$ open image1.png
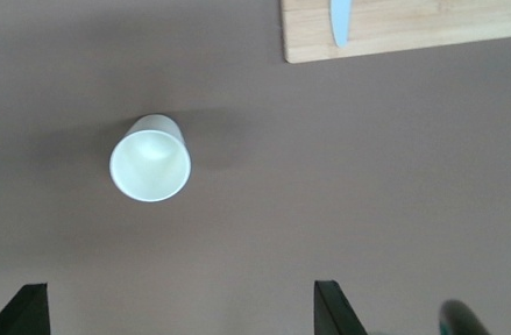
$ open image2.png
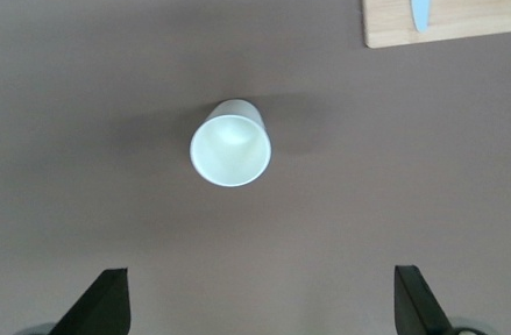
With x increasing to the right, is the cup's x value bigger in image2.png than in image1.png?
Yes
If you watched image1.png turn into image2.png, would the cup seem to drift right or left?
Right
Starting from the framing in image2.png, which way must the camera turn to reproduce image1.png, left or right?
Right
